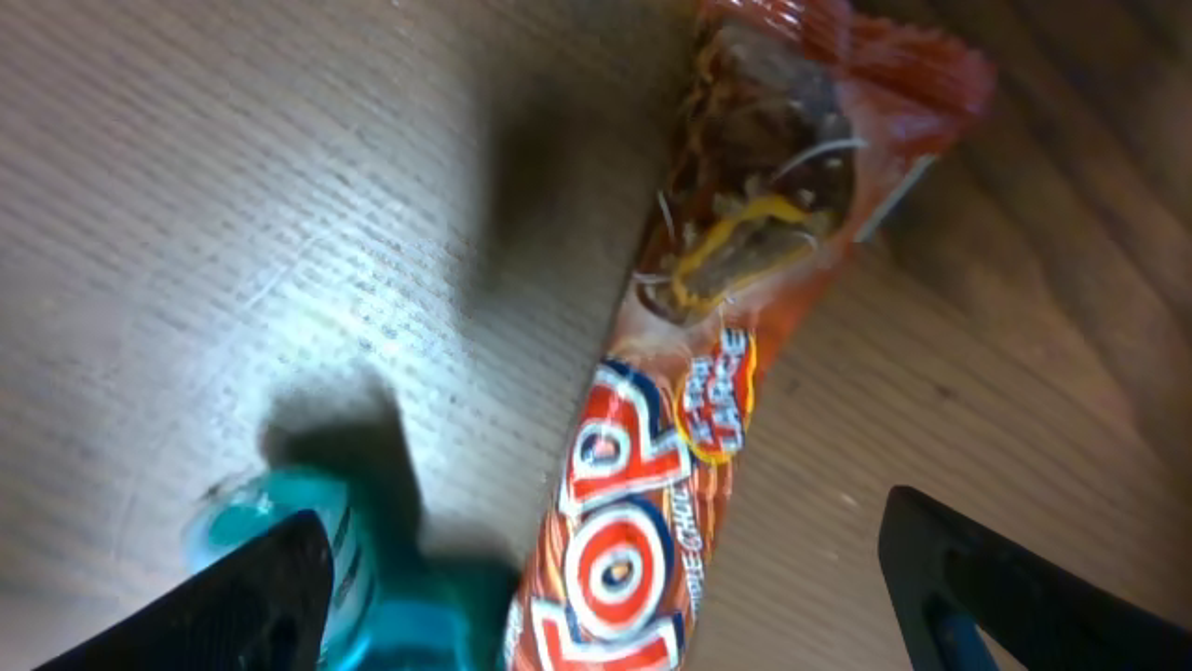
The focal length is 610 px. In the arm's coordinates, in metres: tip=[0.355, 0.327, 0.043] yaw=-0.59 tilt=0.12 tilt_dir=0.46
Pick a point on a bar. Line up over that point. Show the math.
Bar: at (708, 429)
Spot straight below the gripper: (582, 465)
Gap right in the picture ≈ 0.027 m
Gap up in the picture ≈ 0.005 m
Picture right, in the arm's axes = (cos(yaw), sin(yaw)) = (cos(-0.59), sin(-0.59)) = (0.831, -0.556)
Picture up, in the arm's axes = (-sin(yaw), cos(yaw)) = (0.556, 0.831)
Move = gap right × picture right + gap up × picture up = 0.027 × (0.831, -0.556) + 0.005 × (0.556, 0.831) = (0.025, -0.011) m
New position = tip + move = (0.355, 0.327) + (0.025, -0.011) = (0.380, 0.316) m
Length of the move = √(0.025² + (-0.011)²) = 0.027 m
Lined up before moving (within 0.02 m)? 0.027 ≥ 0.02, so no
